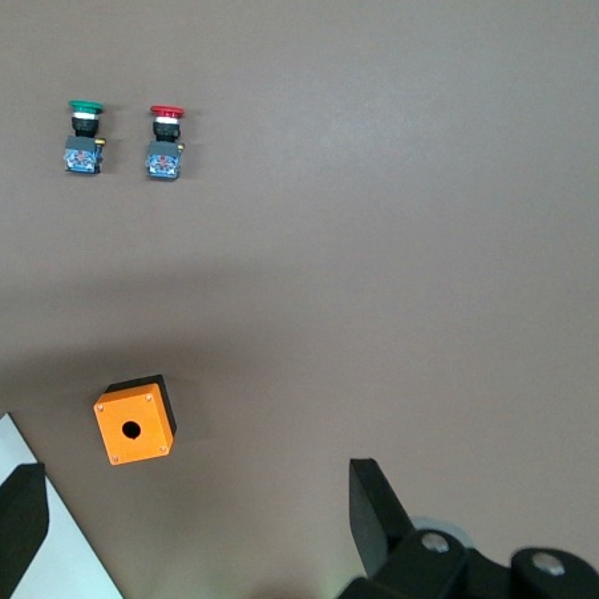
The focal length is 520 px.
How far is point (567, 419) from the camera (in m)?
0.631
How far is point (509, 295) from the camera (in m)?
0.607
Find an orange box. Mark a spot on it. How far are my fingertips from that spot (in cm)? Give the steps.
Where the fingertips would meet: pixel (198, 469), depth ≈ 16.4 cm
Orange box: pixel (133, 412), depth ≈ 59.0 cm
Ahead = object depth - fingertip depth = 59.0 - 16.4 = 42.6 cm
Right of the fingertips ≈ -10.3 cm
Down from the fingertips ≈ 9.0 cm
Distance = √(ahead² + right² + down²) = √(42.6² + (-10.3)² + 9.0²) = 44.7 cm
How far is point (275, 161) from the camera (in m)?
0.592
